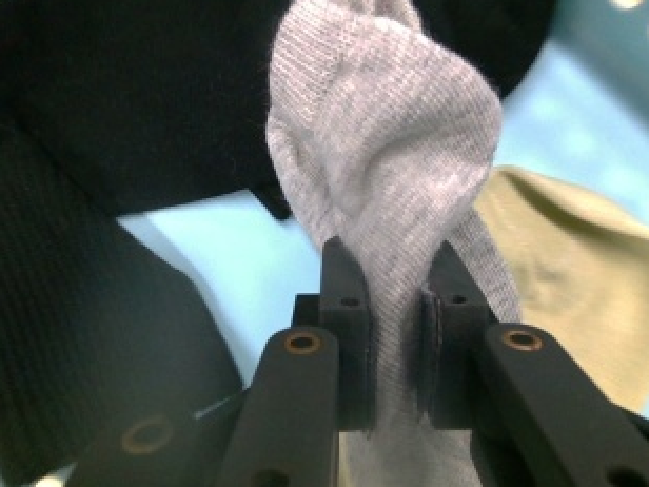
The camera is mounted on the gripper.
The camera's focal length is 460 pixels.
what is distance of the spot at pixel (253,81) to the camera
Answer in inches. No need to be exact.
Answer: 6 in.
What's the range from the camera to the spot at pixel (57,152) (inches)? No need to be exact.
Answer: 6 in.
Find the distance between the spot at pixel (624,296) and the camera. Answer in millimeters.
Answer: 124 mm.
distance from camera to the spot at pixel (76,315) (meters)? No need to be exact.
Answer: 0.14 m.
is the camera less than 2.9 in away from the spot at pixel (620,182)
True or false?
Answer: False.
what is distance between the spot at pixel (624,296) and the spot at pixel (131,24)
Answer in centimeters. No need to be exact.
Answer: 17 cm.
